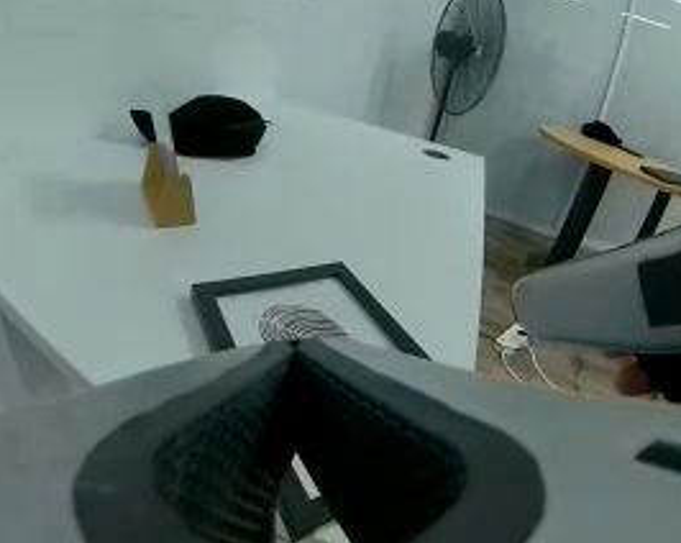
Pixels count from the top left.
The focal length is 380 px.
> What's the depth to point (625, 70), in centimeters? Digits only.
200.8
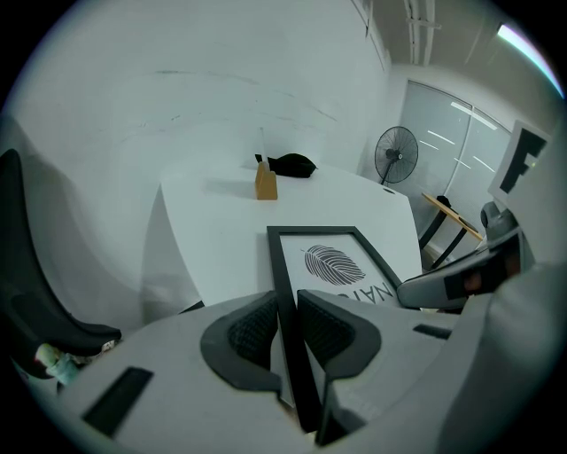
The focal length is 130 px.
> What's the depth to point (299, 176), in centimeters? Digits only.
46.8
